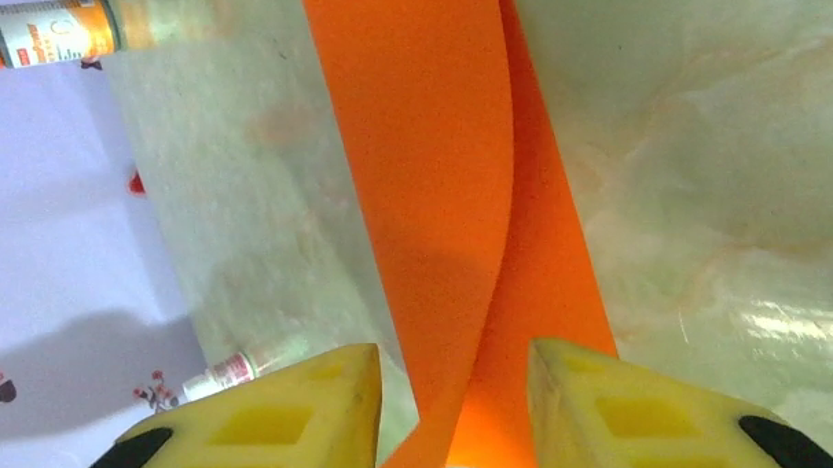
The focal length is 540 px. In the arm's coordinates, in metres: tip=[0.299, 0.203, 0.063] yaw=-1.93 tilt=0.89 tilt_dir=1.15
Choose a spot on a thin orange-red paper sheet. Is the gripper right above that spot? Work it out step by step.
Thin orange-red paper sheet: pixel (426, 143)
Spot straight below the gripper: (626, 258)
Error right in the picture: about -0.070 m
Error up in the picture: about 0.010 m
Picture right, in the arm's axes = (cos(yaw), sin(yaw)) = (cos(-1.93), sin(-1.93)) = (-0.352, -0.936)
Picture up, in the arm's axes = (-sin(yaw), cos(yaw)) = (0.936, -0.352)
Move = error right * picture right + error up * picture up = -0.070 * (-0.352, -0.936) + 0.010 * (0.936, -0.352) = (0.034, 0.062) m
Target = tip + move = (0.299, 0.203) + (0.034, 0.062) = (0.333, 0.265) m
Length of the move = sqrt(0.034^2 + 0.062^2) = 0.071 m
Lined up (within 0.02 m)? 0.071 >= 0.02, so no
